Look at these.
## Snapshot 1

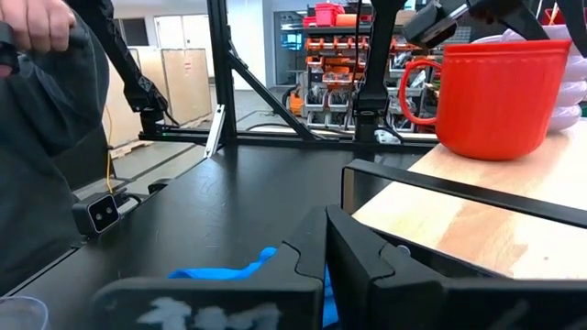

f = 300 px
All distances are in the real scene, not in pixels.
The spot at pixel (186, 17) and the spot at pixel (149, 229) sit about 182.0 inches from each other.
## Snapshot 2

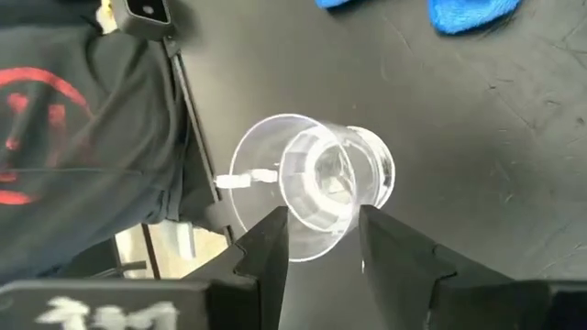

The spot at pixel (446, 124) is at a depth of 7.1 inches.
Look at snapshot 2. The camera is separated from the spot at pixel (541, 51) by 6.0 inches.
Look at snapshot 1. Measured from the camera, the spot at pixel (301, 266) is 2.4 inches away.
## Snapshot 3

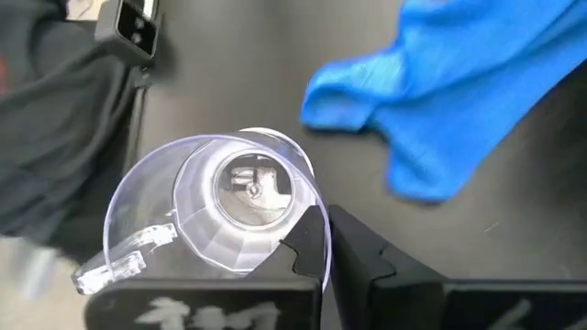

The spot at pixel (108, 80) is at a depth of 21.2 inches.
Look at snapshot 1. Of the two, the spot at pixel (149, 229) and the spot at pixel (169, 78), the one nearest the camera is the spot at pixel (149, 229).
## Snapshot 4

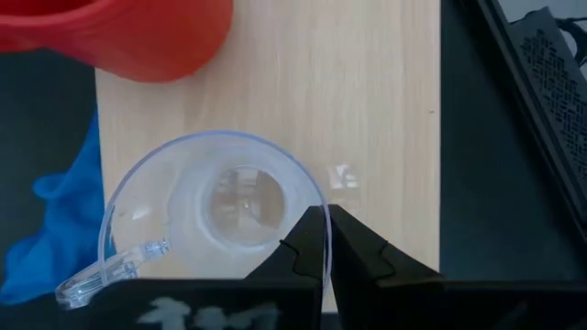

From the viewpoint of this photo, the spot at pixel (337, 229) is 3.3 inches away.
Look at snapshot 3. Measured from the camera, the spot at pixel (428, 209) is 7.7 inches away.
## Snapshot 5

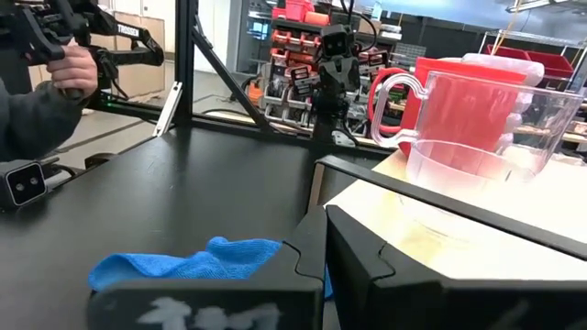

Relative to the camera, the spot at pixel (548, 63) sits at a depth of 114.7 inches.
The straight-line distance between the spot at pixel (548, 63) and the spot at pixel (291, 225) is 146.5 inches.
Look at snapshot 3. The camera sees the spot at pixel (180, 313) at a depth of 1.4 inches.
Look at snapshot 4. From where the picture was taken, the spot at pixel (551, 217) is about 13.3 inches away.
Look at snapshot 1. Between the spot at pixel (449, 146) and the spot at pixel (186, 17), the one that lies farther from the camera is the spot at pixel (186, 17).
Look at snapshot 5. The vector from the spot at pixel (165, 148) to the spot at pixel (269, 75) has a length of 66.0 inches.
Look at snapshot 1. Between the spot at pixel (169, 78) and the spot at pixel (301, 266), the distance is 144.2 inches.
